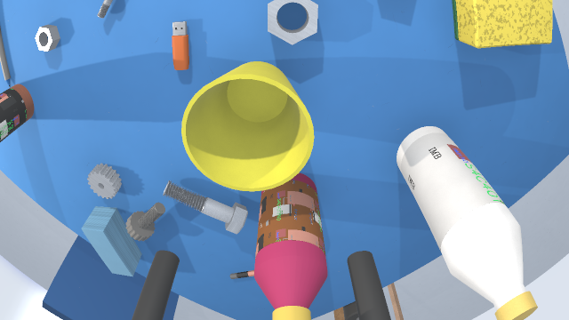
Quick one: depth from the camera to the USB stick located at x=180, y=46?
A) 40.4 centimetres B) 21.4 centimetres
B)
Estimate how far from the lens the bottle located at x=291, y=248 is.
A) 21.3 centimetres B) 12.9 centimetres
A)
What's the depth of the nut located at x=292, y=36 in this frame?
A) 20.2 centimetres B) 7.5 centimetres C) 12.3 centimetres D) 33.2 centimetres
A)
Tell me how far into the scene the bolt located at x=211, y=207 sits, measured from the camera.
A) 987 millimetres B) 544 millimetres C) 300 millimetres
C)
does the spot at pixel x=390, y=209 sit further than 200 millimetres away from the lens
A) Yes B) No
A)
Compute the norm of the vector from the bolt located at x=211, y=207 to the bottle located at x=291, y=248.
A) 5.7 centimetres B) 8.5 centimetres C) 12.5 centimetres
C)
